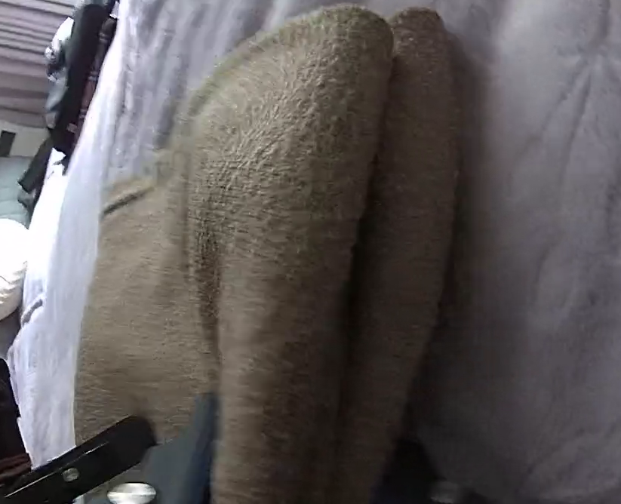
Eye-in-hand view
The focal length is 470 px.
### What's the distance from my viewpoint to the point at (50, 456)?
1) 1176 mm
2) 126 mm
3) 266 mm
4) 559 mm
4)

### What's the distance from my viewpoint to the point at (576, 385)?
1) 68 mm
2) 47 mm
1)

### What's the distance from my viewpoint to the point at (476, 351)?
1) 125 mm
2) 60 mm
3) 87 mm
3)

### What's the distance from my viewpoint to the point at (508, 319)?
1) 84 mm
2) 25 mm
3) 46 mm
1)

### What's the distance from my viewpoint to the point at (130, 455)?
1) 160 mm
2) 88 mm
1)

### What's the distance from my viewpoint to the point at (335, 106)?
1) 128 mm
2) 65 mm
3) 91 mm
3)

